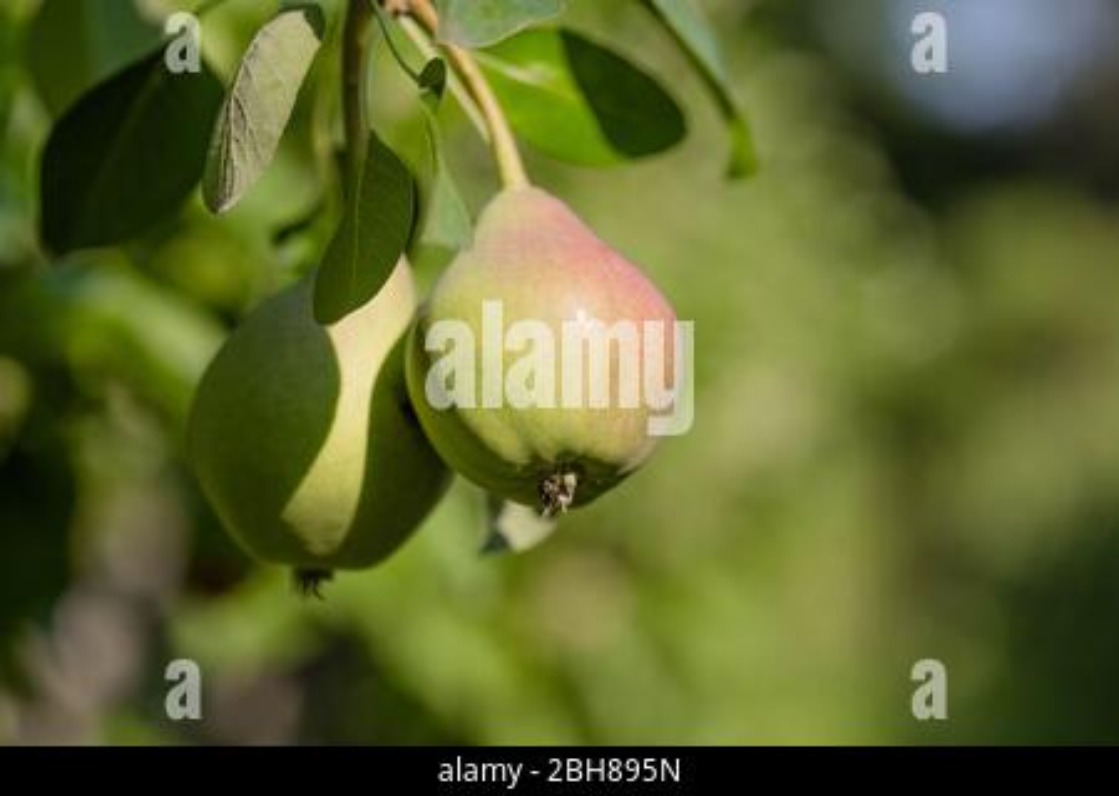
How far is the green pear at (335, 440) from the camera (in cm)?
89.4
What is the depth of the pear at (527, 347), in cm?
86.6
